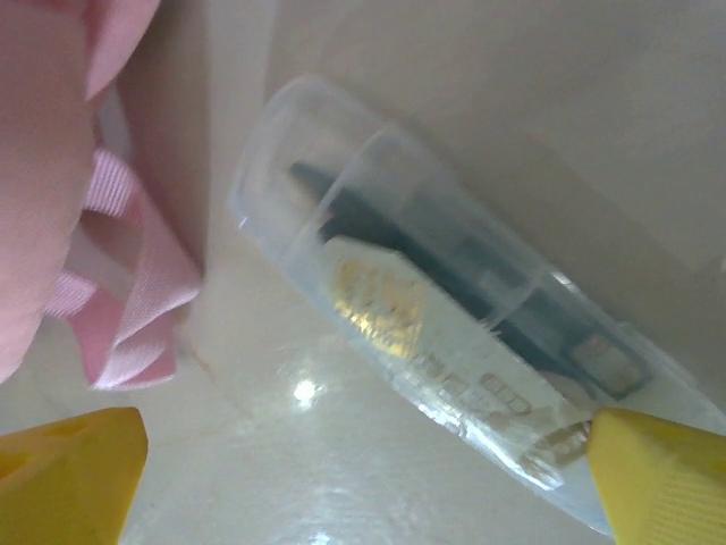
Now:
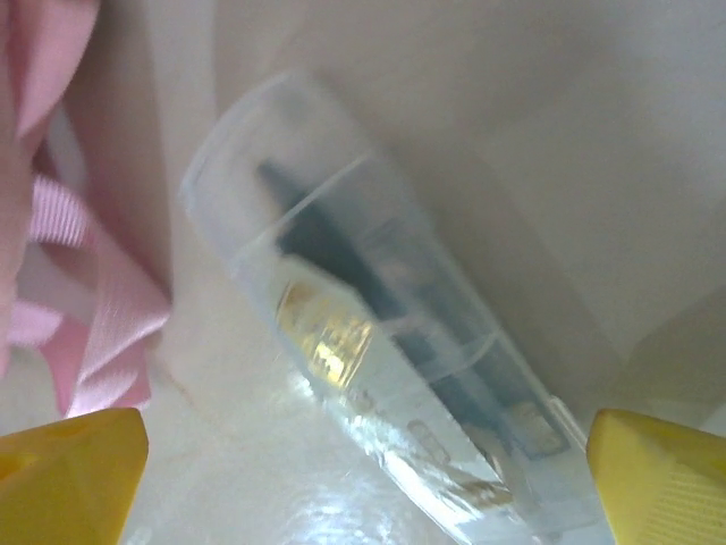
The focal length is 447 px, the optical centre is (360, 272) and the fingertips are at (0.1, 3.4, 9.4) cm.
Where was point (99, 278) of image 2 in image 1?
[142, 245]
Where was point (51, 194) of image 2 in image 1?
[104, 162]
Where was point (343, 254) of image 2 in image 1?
[379, 227]
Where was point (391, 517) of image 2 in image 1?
[406, 496]
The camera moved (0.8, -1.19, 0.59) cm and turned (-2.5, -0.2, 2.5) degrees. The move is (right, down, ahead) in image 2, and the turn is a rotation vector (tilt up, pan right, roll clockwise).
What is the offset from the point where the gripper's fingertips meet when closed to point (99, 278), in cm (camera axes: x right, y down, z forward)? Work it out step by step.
Same point in image 1: (142, 245)
Lens distortion: small
With the camera's turn undone = (142, 245) rotated by (2.5, 0.2, -2.5) degrees = (142, 235)
Disparity in x = 142 - 99 = 43 px
Pixels from centre = 142 - 360 = -218 px
Depth = (focal length * move right - pixels from centre * move ahead) / disparity = (447 * 0.8 - (-218) * 0.59) / 43 = (357.6 - (-128.62)) / 43 = 486.22 / 43 = 11.3 cm
Right of the camera = (x - centre x) * depth / focal length = (99 - 360) * 11.3 / 447 = -6.6 cm
Down from the camera = (y - centre y) * depth / focal length = (278 - 272) * 11.3 / 447 = 0.2 cm
From the fingertips = (right, down, depth) - fingertips = (-6.6, 0.2, 11.3) - (0.1, 3.4, 9.4) = (-6.7, -3.2, 1.9) cm
Between the fingers? no
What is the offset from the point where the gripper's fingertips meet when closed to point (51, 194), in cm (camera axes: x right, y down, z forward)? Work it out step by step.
Same point in image 1: (104, 162)
Lens distortion: small
With the camera's turn undone = (104, 162) rotated by (2.5, 0.2, -2.5) degrees = (98, 153)
Disparity in x = 98 - 51 = 47 px
Pixels from centre = 98 - 360 = -262 px
Depth = (focal length * move right - pixels from centre * move ahead) / disparity = (447 * 0.8 - (-262) * 0.59) / 47 = (357.6 - (-154.58)) / 47 = 512.18 / 47 = 10.9 cm
Right of the camera = (x - centre x) * depth / focal length = (51 - 360) * 10.9 / 447 = -7.5 cm
Down from the camera = (y - centre y) * depth / focal length = (194 - 272) * 10.9 / 447 = -1.9 cm
From the fingertips = (right, down, depth) - fingertips = (-7.5, -1.9, 10.9) - (0.1, 3.4, 9.4) = (-7.6, -5.3, 1.5) cm
Between the fingers? no
